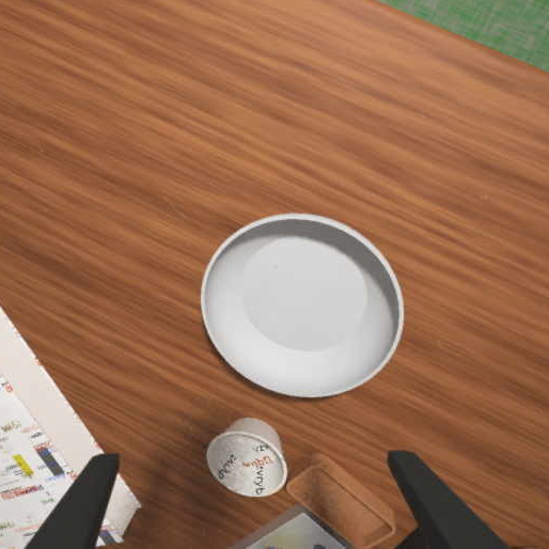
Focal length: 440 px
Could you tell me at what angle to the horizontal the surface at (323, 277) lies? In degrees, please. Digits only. 0
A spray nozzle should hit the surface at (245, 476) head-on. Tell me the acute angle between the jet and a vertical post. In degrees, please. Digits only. 70
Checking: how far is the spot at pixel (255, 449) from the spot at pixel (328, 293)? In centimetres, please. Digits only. 12
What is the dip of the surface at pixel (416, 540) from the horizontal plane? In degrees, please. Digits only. 90
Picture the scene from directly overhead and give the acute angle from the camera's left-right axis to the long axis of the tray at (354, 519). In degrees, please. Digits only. 39
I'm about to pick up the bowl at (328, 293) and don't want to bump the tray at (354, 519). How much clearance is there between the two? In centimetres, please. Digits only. 6
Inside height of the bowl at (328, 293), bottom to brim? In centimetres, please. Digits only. 2
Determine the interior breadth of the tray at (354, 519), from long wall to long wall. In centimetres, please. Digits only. 3
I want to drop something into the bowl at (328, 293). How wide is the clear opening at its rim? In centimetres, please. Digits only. 10
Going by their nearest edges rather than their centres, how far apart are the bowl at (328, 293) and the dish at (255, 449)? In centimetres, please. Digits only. 4
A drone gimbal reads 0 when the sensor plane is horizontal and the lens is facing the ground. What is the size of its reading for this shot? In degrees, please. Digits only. 25
